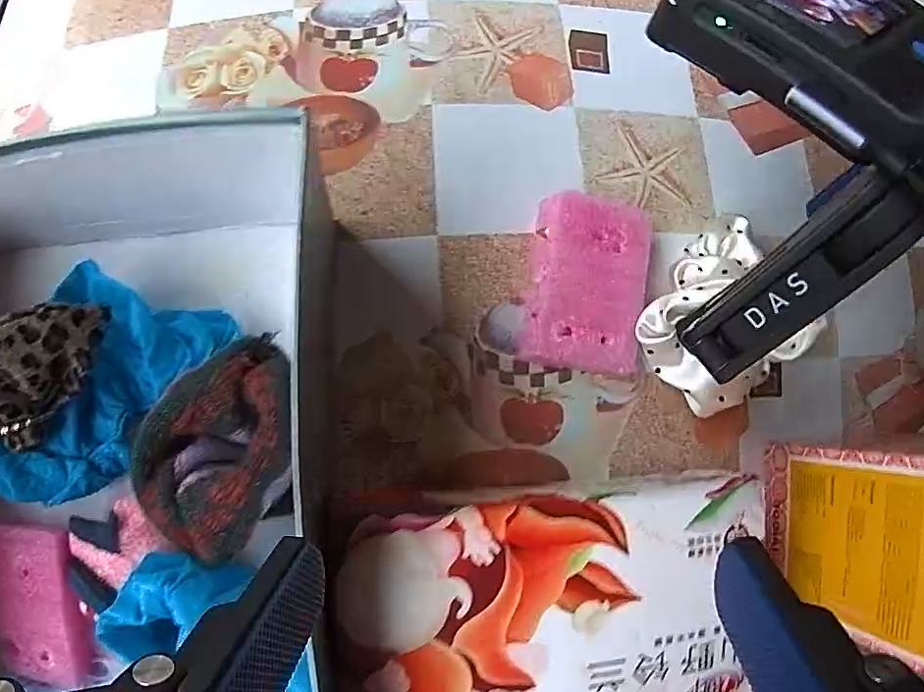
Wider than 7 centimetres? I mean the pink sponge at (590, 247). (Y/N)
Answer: N
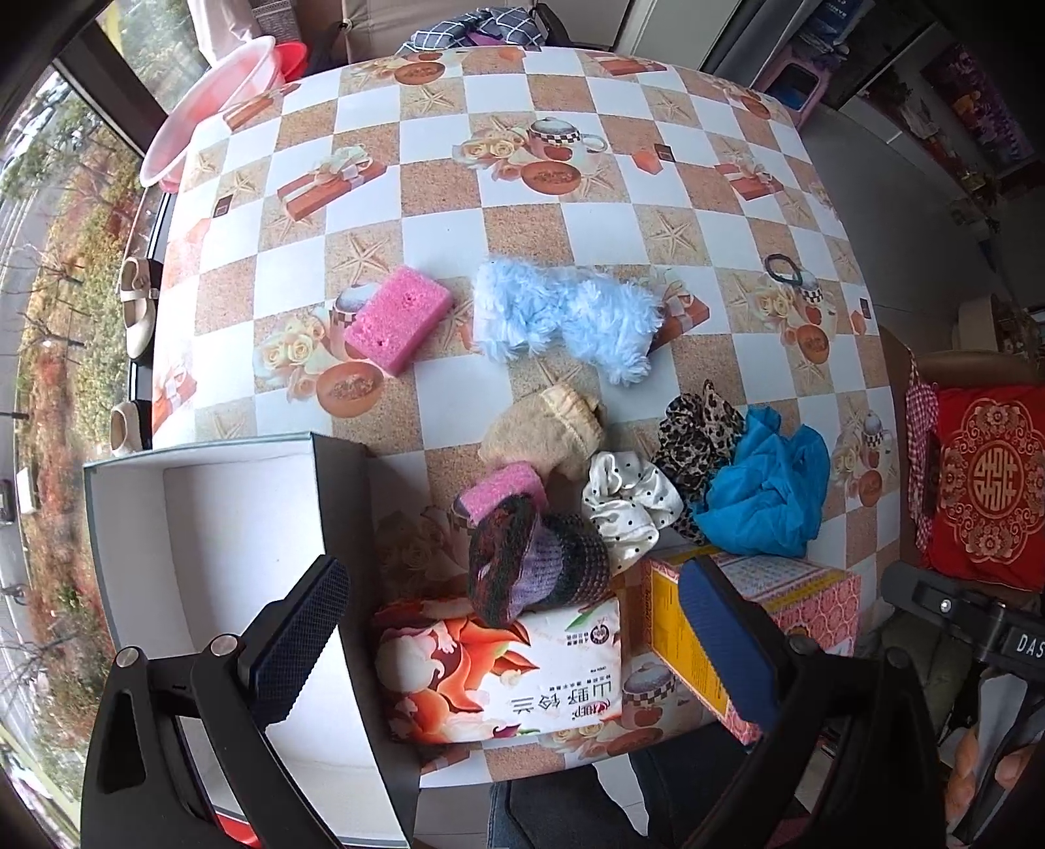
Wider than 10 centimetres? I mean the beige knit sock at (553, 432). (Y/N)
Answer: N
